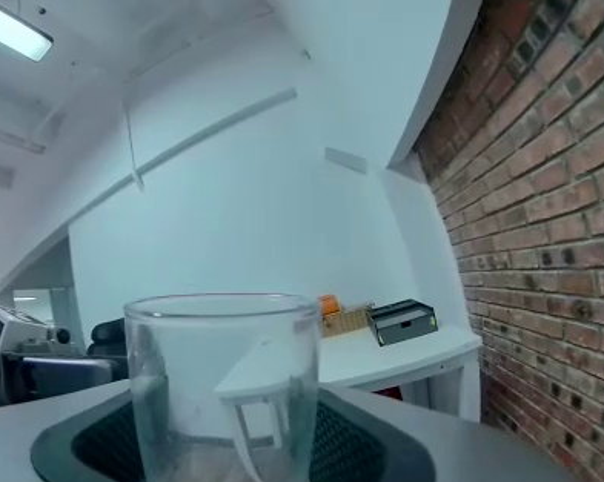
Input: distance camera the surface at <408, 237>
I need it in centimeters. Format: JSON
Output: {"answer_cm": 103.8}
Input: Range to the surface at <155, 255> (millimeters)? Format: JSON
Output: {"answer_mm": 1313}
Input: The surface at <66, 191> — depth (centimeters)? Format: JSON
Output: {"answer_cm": 144.4}
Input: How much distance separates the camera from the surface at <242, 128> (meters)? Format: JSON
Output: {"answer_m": 1.349}
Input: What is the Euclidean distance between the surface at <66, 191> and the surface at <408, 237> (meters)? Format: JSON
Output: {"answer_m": 2.684}
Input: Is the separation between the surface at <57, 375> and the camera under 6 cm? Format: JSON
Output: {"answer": false}
